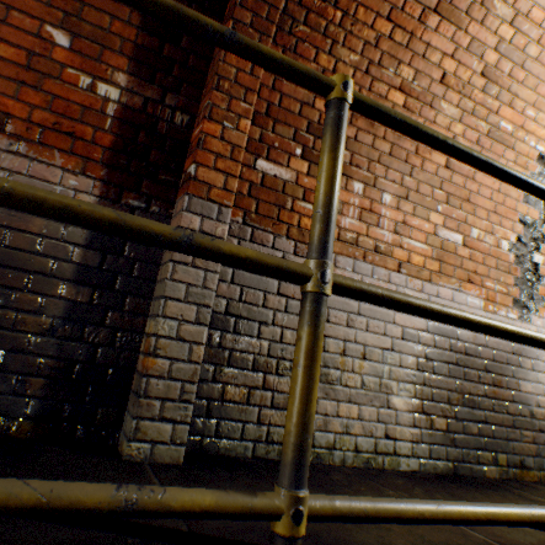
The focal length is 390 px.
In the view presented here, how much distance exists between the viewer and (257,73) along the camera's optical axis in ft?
7.27

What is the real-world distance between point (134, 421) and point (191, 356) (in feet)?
1.24

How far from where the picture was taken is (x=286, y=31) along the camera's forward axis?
2.46m

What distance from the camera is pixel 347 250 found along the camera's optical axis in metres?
2.74

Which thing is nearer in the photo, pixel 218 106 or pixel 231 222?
pixel 218 106

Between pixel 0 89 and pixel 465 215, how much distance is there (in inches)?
130

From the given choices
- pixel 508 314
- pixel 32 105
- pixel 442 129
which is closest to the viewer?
pixel 32 105

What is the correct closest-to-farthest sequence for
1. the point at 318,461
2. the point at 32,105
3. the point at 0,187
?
1. the point at 0,187
2. the point at 32,105
3. the point at 318,461

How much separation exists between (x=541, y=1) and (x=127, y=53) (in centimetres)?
298

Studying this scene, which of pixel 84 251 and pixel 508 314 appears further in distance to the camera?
pixel 508 314

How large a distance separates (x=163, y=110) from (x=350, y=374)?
201 centimetres

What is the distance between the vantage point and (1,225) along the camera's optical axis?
1.78 m

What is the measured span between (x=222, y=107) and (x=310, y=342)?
5.58 ft

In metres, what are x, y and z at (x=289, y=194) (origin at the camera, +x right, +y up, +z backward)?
(0.10, 0.51, -2.55)

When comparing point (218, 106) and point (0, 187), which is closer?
point (0, 187)

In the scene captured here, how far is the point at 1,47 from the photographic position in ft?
5.95

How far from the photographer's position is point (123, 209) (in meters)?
2.06

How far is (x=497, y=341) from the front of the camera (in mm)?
3349

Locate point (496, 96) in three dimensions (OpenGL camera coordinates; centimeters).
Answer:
(177, 141, -320)

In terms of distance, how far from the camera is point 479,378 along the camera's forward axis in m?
3.20

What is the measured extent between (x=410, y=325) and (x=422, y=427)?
684 millimetres

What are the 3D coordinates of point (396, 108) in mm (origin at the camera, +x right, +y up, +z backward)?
(906, 1220, -2912)

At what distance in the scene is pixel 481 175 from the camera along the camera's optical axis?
132 inches
